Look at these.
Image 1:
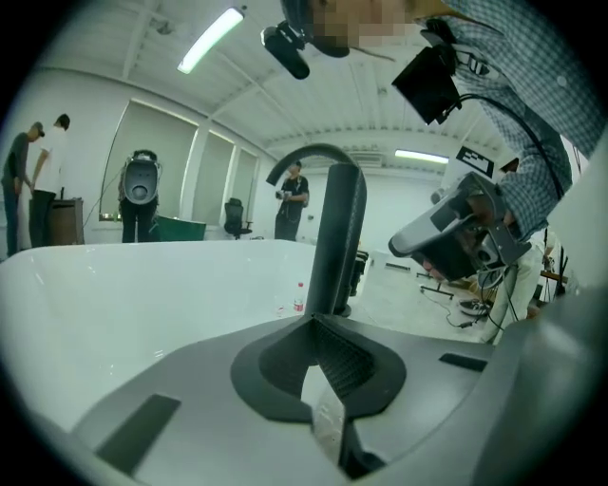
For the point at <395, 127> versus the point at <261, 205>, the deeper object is the point at <261, 205>.
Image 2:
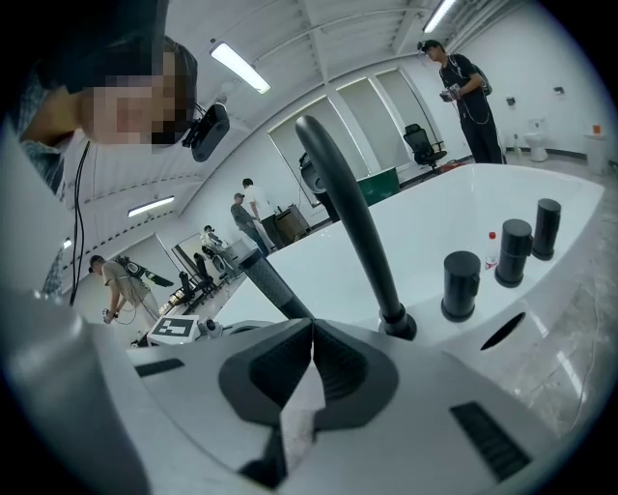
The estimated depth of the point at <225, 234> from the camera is 12.8 feet.
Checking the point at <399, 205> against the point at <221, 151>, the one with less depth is the point at <399, 205>.
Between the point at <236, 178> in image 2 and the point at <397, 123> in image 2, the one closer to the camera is the point at <397, 123> in image 2.
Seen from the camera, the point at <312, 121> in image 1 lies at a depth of 8.1 feet.
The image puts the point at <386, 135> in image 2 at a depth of 7.9 feet.
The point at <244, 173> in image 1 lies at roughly 11.2 feet from the camera.
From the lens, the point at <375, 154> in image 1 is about 9.9 feet away.
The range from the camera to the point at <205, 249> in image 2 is 10.1 feet.
